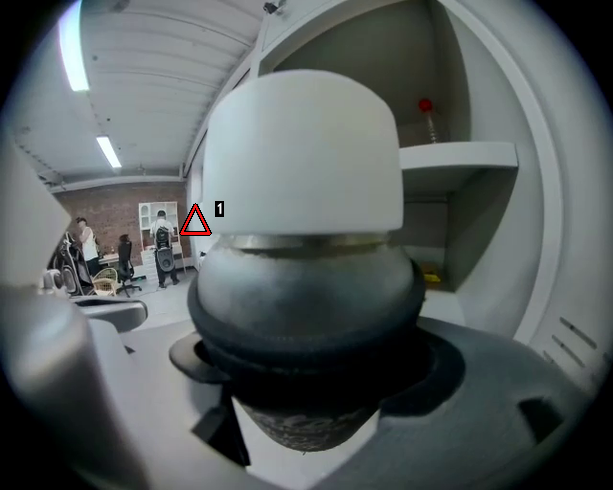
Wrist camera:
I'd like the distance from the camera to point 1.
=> approximately 2.80m
